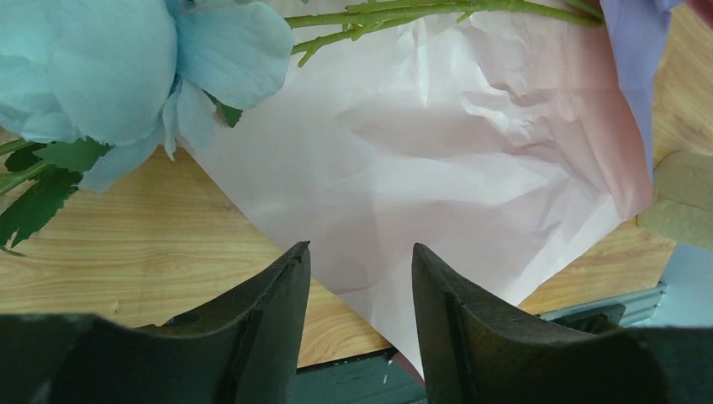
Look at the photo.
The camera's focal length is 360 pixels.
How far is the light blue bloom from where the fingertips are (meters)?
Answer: Roughly 0.101 m.
